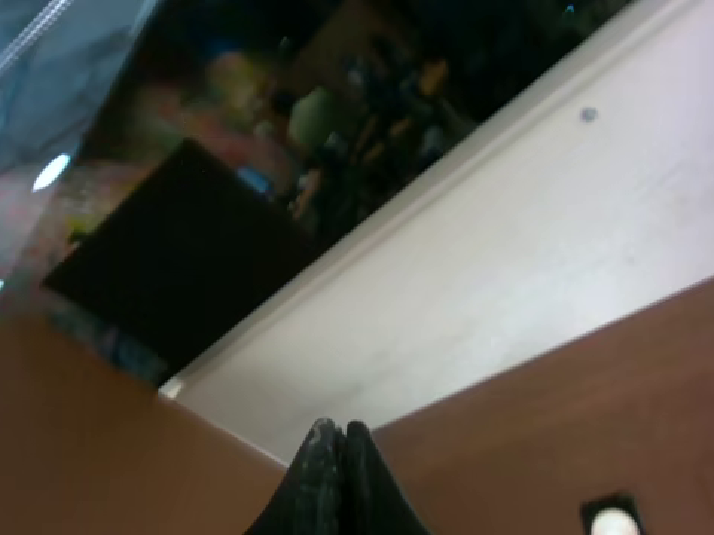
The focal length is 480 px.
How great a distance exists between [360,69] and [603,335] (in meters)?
2.197

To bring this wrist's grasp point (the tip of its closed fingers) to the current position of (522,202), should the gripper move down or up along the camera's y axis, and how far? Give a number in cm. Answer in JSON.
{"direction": "up", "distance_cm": 12.8}

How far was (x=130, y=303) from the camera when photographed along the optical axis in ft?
3.846

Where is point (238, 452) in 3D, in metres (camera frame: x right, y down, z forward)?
(-0.298, 0.466, 1.205)

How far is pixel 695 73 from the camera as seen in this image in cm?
56.6

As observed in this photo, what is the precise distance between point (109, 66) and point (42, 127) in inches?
18.54

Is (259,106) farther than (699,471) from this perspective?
Yes

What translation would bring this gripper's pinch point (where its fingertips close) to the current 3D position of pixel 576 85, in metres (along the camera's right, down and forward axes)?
(0.271, -0.257, 0.498)

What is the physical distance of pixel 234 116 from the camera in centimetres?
286.9

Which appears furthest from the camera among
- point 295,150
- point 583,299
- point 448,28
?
point 295,150

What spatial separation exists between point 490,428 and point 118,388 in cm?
81.0

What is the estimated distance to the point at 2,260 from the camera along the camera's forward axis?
2431 millimetres

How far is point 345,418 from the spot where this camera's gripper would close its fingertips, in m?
1.048

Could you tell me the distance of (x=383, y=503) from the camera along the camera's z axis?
0.201ft

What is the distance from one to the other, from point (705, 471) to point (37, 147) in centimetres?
295.8

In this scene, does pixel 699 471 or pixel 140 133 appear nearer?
pixel 699 471

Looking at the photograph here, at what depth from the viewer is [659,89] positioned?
1.912ft

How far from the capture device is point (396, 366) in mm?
961

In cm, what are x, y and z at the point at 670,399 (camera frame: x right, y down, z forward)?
(41.6, 17.5, 64.9)

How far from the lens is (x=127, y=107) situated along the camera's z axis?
2.867m

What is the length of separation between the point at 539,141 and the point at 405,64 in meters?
2.102

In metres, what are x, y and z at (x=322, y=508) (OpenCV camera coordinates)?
(-0.005, 0.032, 0.063)

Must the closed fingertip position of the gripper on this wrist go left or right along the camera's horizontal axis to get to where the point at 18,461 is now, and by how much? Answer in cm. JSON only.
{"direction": "left", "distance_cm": 63.7}

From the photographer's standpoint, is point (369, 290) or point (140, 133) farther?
point (140, 133)

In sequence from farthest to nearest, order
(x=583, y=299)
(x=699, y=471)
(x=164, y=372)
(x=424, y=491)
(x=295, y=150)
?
(x=295, y=150) > (x=164, y=372) > (x=424, y=491) > (x=583, y=299) > (x=699, y=471)

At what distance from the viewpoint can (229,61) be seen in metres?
2.685

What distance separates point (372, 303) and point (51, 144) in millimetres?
2488
